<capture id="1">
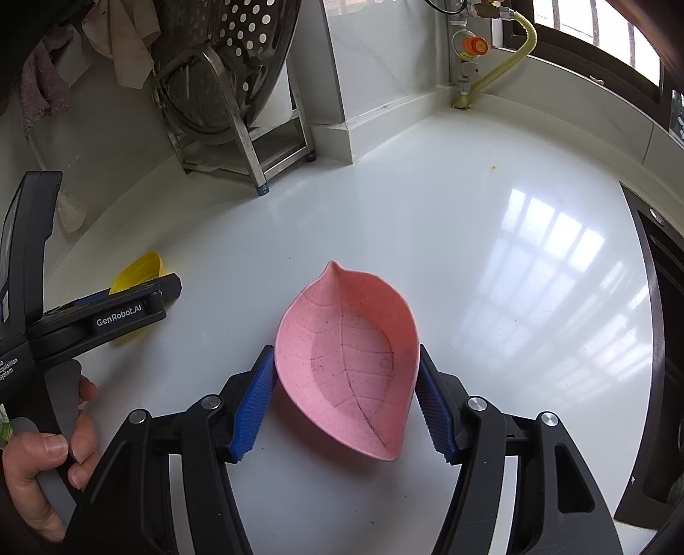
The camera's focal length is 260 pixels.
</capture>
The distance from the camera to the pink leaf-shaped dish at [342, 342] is 13.0 centimetres.
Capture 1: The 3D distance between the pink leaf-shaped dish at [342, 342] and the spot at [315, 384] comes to 2.6 centimetres.
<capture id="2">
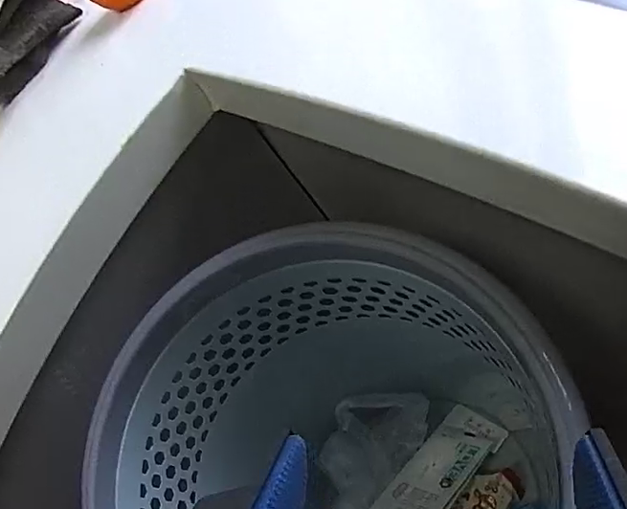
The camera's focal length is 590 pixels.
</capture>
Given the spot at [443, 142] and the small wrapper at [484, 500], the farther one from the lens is the small wrapper at [484, 500].
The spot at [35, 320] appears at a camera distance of 29.8 centimetres.
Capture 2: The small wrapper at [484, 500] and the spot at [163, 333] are 27.5 centimetres apart.
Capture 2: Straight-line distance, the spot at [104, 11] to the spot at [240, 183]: 19.1 centimetres.
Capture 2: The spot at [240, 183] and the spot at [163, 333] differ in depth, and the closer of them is the spot at [163, 333].
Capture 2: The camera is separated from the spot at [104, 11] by 41.8 centimetres.
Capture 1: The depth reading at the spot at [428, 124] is 30.1 centimetres.
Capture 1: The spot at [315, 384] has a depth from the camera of 11.5 centimetres.
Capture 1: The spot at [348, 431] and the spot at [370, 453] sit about 1.4 centimetres from each other.
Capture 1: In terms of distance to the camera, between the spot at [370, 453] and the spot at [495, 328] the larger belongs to the spot at [495, 328].
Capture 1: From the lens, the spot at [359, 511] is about 8.5 centimetres away.
